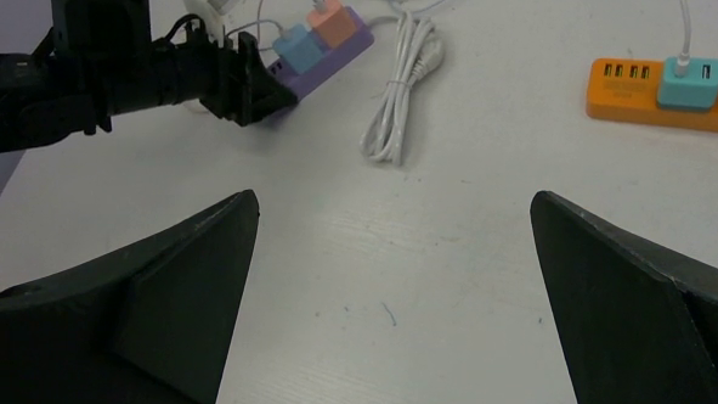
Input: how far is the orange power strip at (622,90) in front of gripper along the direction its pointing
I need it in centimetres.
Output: 22.4 centimetres
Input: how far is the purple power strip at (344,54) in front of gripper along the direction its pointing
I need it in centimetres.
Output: 36.7 centimetres
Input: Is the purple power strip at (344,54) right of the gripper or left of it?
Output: Left
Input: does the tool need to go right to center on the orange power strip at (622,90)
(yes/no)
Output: Yes
